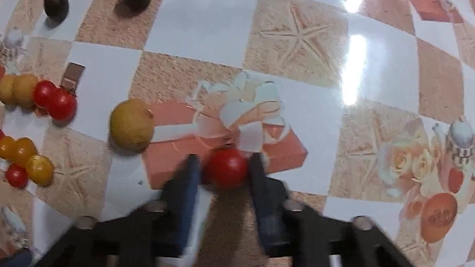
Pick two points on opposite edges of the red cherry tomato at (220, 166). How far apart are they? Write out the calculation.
Physical size ≈ 2.2 cm
Endpoints: (203, 166), (246, 166)
Apparent size = 246 - 203 = 43 px
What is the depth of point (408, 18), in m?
0.14
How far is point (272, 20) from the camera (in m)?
0.15
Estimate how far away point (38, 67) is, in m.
0.15
